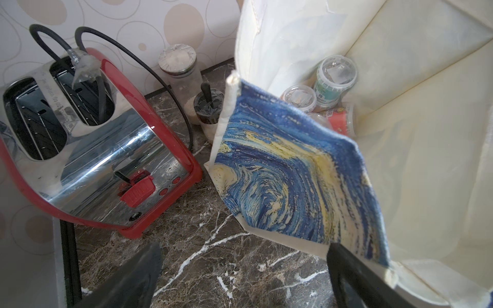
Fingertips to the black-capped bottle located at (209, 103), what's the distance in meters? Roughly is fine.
0.25 m
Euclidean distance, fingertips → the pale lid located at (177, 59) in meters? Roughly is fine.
0.32 m
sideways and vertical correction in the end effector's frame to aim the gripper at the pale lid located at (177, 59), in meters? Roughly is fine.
left by 0.12 m, up by 0.09 m
